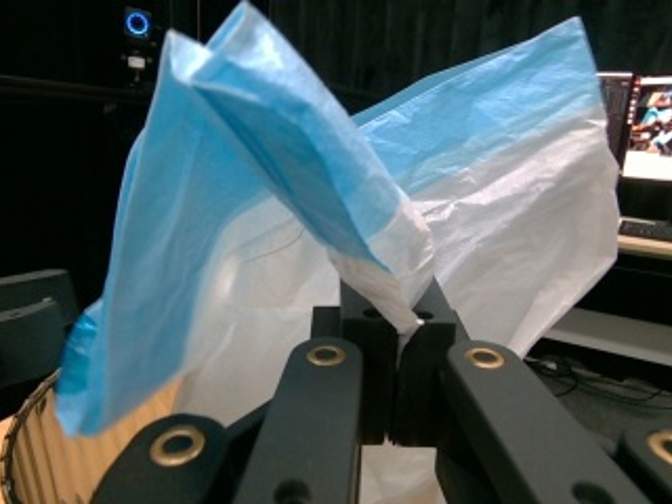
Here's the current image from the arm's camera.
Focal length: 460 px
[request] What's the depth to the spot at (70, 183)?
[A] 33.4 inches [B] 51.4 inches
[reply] B
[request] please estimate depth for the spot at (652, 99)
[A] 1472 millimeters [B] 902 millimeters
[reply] A
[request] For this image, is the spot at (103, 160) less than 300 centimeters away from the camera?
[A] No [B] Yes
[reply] B
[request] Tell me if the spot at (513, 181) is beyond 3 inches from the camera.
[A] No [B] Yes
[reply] B
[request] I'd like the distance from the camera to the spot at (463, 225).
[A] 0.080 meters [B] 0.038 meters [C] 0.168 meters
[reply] C
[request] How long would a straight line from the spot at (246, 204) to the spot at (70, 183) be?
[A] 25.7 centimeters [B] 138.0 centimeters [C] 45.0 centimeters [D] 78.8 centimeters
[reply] B
